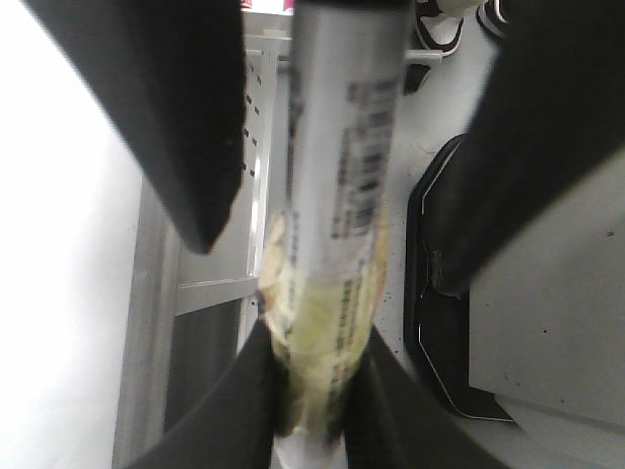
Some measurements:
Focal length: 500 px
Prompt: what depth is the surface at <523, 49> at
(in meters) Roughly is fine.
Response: roughly 0.06 m

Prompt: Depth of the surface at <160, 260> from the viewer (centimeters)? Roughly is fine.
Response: roughly 21 cm

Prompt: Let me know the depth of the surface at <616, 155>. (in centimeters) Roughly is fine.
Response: roughly 7 cm

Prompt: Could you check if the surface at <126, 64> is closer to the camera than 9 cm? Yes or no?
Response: yes

